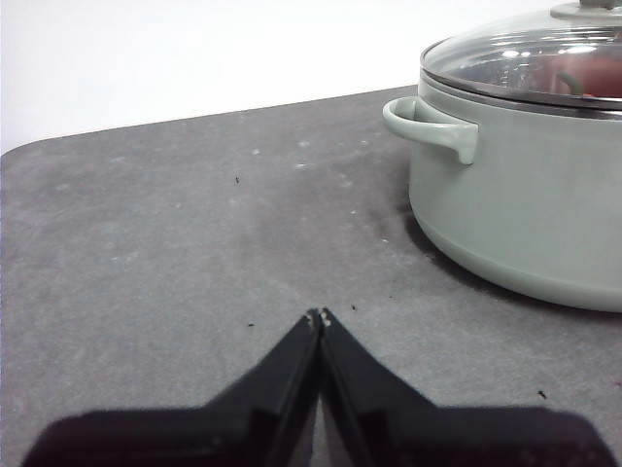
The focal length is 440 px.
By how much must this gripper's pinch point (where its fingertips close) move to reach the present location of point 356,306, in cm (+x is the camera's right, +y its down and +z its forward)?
(2.8, 2.6, 18.6)

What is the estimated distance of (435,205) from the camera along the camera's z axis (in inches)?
12.40

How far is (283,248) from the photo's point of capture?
1.284 feet

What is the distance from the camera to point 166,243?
1.356ft

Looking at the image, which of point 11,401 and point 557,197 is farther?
point 11,401

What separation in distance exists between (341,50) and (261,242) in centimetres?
49.2

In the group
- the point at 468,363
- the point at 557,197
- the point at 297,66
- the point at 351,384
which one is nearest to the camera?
the point at 351,384

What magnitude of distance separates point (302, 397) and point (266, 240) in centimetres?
31.0

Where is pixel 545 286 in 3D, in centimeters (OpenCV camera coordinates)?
(13.9, 3.2, 27.2)

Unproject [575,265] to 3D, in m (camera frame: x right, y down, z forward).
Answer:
(0.147, 0.018, 0.253)

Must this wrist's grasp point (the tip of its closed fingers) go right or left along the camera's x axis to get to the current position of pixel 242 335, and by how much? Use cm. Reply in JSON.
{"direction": "left", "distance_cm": 5.2}

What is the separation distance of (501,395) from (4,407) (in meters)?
0.295

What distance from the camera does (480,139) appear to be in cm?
25.9

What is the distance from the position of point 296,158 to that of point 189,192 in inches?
5.63

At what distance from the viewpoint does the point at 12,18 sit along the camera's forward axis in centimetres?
63.0

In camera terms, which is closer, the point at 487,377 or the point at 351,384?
the point at 351,384

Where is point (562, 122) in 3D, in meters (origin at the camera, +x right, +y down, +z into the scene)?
(0.123, -0.057, 0.224)

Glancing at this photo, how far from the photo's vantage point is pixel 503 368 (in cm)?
26.1

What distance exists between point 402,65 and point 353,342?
2.568 ft

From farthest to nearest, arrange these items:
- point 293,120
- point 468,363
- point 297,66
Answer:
point 297,66, point 293,120, point 468,363

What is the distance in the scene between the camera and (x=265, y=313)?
321mm

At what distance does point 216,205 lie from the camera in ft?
1.548

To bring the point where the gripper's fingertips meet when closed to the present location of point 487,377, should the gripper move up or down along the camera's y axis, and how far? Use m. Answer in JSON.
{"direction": "down", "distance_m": 0.057}

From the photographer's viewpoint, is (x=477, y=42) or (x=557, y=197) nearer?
(x=557, y=197)

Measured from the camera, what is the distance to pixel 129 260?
0.394 m

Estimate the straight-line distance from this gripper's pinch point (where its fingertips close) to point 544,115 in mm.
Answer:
175

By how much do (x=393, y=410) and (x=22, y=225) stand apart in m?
0.522
